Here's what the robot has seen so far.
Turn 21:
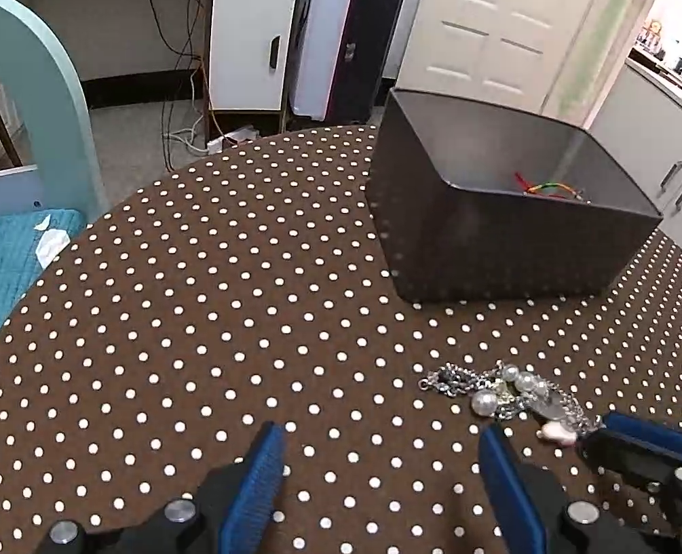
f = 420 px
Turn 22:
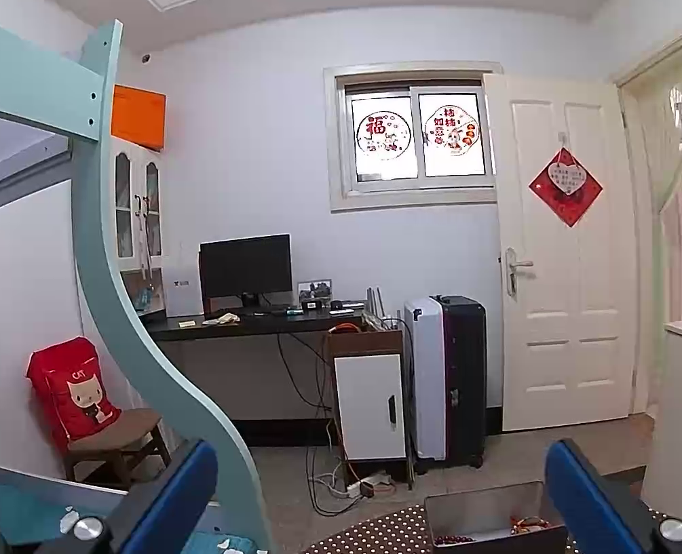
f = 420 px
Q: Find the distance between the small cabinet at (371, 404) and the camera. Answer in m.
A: approx. 1.667 m
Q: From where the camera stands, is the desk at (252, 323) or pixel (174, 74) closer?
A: the desk at (252, 323)
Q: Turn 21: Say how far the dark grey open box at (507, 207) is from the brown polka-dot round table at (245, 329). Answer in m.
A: approx. 0.121 m
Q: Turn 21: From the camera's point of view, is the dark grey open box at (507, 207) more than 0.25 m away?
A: no
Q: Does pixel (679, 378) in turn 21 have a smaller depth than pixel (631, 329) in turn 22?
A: yes
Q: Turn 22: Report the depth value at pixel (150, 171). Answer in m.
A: approx. 2.244 m
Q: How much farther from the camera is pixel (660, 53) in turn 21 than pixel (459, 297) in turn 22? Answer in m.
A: 1.521 m
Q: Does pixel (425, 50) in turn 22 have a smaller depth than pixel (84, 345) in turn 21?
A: no
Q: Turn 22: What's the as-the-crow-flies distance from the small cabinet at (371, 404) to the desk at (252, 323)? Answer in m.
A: approx. 0.641 m
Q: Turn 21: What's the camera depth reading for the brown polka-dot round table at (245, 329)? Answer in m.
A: approx. 0.175 m
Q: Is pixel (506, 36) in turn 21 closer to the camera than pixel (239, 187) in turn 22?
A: yes
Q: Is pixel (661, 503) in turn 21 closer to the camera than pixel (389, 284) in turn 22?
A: yes
